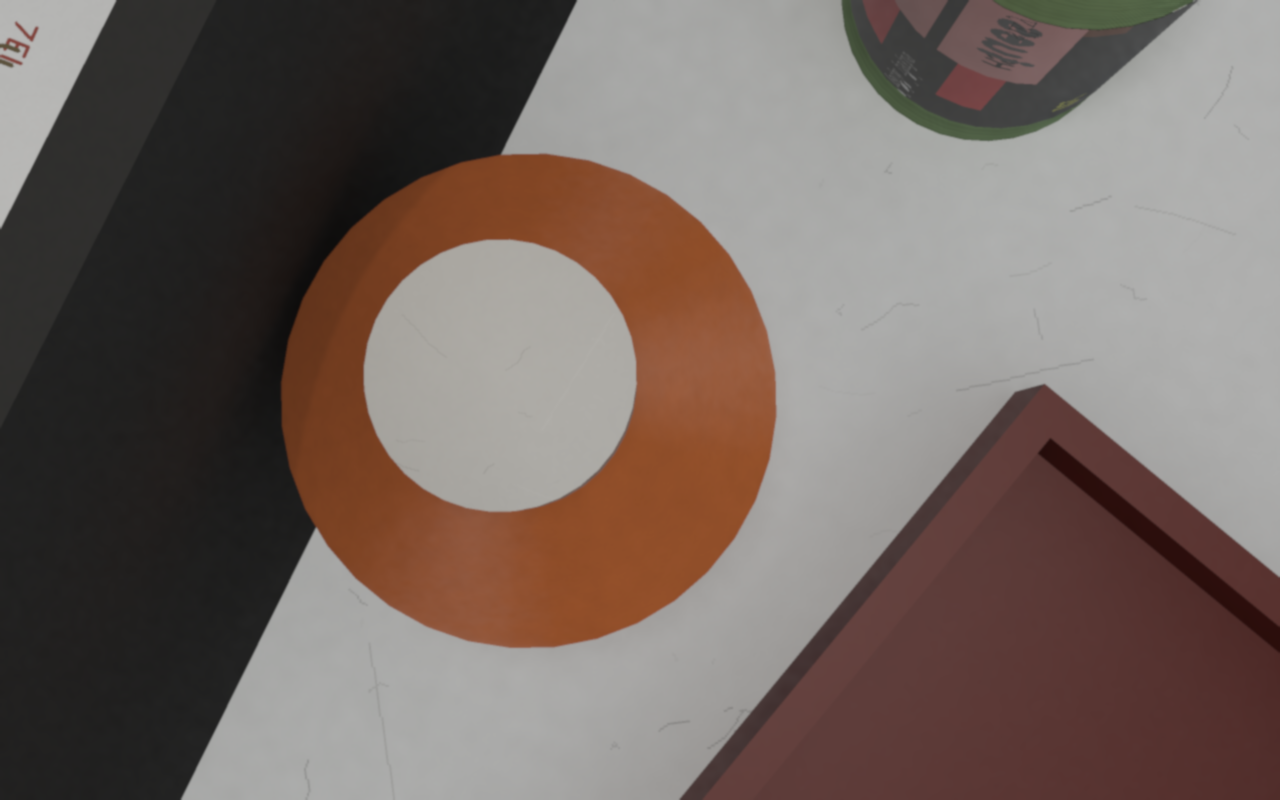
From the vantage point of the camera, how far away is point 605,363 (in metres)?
0.219

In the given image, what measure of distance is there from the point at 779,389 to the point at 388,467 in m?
0.169

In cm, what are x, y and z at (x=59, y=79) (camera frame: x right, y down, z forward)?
(-9.0, -5.0, 30.9)

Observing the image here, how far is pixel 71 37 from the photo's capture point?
1.018ft

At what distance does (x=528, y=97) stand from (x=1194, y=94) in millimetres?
136

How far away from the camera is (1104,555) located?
1.316ft

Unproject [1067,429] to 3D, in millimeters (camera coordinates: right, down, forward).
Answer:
(80, 6, 375)

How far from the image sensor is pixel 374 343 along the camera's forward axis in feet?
0.720

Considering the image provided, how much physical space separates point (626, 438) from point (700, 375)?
19 millimetres

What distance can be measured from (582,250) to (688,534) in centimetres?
4.2

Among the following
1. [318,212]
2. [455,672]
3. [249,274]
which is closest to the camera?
[249,274]

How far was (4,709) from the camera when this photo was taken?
23.5 cm

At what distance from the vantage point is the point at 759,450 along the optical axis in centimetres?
27.2

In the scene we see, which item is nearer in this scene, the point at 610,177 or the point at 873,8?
the point at 610,177

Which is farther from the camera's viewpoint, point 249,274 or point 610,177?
point 610,177

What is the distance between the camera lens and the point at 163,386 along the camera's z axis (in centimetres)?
23.5

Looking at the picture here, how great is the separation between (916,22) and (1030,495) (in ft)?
0.344

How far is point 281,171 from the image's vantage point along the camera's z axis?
0.241 m

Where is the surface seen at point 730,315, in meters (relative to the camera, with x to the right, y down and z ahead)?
(0.012, -0.011, 0.268)

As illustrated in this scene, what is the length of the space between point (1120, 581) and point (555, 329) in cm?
21.4

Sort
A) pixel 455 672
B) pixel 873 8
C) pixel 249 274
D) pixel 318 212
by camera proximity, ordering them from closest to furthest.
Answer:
pixel 249 274 < pixel 318 212 < pixel 873 8 < pixel 455 672

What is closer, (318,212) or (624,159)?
(318,212)

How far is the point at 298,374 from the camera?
27.0 cm
